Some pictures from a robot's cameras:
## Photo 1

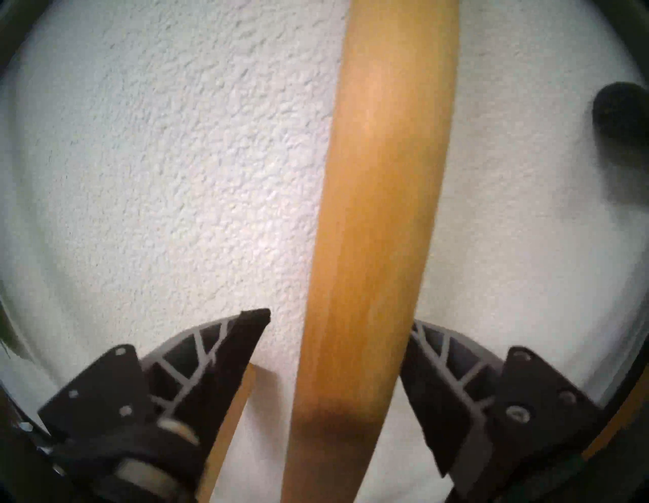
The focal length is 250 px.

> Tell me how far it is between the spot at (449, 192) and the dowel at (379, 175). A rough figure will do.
82 mm
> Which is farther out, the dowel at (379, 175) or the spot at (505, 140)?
the spot at (505, 140)
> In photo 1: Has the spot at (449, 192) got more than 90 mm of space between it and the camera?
yes
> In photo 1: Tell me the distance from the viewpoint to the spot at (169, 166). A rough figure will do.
118 mm
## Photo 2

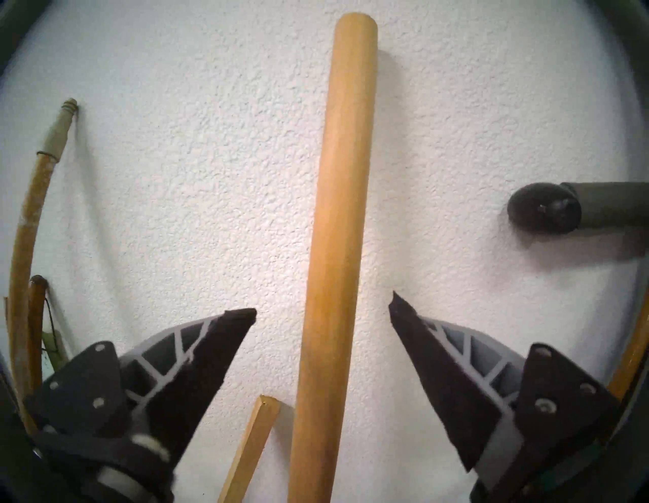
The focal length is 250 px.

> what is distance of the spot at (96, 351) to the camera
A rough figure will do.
62 mm
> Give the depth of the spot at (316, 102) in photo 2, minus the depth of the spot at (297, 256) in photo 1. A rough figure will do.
42 mm
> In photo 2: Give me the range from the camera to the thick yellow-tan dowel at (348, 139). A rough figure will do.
134 mm
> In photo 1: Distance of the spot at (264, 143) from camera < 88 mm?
no
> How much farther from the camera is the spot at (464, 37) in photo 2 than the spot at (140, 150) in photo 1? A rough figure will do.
35 mm
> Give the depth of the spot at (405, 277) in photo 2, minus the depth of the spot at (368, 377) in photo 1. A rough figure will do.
130 mm
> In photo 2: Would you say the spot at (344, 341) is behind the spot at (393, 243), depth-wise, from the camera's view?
no
